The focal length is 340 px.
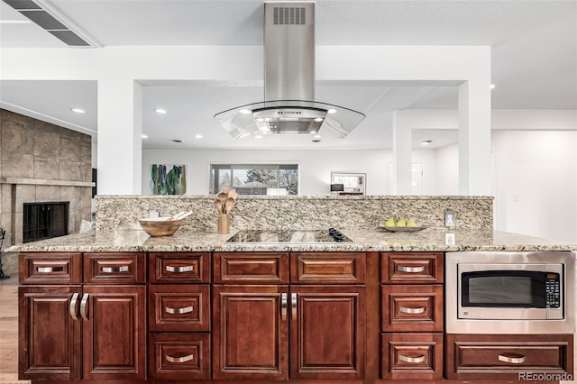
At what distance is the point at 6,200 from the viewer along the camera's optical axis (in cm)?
481

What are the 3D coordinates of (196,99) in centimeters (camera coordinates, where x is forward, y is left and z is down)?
(418, 114, -115)

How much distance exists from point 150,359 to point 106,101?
1.93 m

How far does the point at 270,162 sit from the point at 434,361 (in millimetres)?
7094

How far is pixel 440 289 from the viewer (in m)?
1.80

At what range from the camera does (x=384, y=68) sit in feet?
8.77

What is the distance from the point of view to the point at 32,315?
179 cm

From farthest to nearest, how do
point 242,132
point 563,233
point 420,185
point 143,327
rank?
point 420,185
point 563,233
point 242,132
point 143,327

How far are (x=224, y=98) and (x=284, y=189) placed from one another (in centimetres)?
455

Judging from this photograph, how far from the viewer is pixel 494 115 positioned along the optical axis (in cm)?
505

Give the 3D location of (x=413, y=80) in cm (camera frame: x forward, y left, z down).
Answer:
(269, -100, -89)

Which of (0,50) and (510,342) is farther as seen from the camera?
(0,50)

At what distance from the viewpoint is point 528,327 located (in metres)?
1.80

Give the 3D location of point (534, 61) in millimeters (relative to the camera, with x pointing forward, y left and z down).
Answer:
(3133, -2291, -1215)

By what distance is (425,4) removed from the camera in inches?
82.9

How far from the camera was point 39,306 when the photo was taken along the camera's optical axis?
5.87ft

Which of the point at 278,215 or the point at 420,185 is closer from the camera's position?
the point at 278,215

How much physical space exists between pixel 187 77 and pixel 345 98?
2103 millimetres

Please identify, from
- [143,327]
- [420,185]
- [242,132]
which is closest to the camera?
[143,327]

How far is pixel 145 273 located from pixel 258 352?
74 centimetres

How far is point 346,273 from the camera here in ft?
5.95

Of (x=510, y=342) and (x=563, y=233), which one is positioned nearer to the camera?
(x=510, y=342)

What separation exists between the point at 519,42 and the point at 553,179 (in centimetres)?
442
